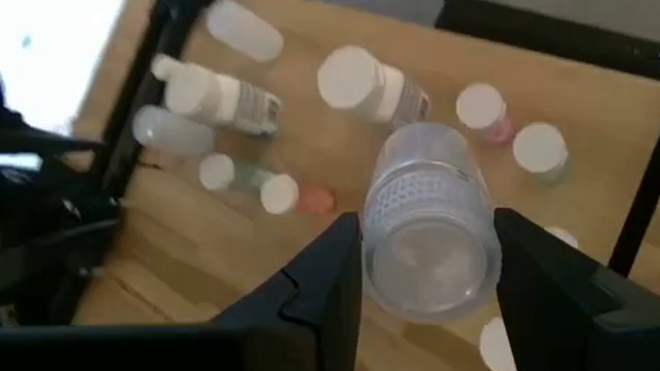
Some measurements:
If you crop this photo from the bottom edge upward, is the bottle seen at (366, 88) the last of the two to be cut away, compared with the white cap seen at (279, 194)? yes
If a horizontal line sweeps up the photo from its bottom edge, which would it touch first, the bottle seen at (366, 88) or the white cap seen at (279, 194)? the white cap
